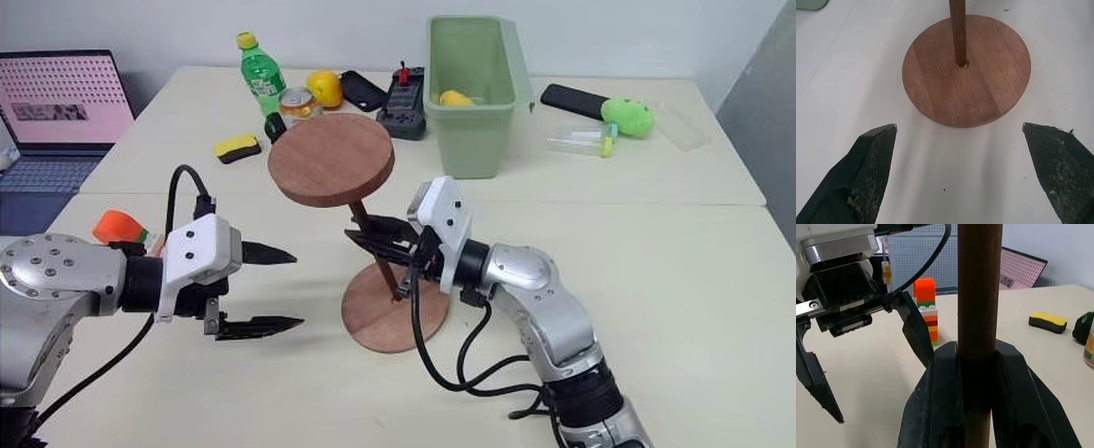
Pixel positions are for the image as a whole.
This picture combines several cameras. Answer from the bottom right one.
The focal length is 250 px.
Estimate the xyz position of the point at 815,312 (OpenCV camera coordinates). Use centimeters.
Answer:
(-9.3, -1.7, 18.0)

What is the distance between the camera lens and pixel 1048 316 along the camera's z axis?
517mm

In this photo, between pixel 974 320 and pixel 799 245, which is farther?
pixel 799 245

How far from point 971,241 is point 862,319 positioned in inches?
6.65

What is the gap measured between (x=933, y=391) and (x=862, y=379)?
30.2cm

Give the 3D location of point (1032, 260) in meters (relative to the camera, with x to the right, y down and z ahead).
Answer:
(0.327, -0.282, 0.927)

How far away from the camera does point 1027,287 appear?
0.914m

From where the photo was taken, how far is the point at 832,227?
14.0 centimetres

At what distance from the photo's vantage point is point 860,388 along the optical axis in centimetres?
32.9

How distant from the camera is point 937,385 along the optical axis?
0.067m

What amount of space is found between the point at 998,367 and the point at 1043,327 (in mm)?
466

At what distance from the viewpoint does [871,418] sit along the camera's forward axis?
0.286 meters

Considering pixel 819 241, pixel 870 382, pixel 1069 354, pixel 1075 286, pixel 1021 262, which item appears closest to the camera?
pixel 819 241

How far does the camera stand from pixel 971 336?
7.7cm

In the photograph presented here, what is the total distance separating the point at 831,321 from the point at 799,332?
0.030m

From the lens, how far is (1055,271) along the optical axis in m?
0.875

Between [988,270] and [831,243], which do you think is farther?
[831,243]

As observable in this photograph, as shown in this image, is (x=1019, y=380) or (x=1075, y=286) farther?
(x=1075, y=286)

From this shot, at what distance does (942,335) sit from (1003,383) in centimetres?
39.5

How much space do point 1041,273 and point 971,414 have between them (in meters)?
0.899

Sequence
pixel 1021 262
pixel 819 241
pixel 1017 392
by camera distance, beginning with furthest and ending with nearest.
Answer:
pixel 1021 262 > pixel 819 241 > pixel 1017 392

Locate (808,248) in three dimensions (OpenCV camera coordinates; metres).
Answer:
(-0.078, -0.050, 0.141)

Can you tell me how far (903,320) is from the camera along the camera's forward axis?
0.715ft
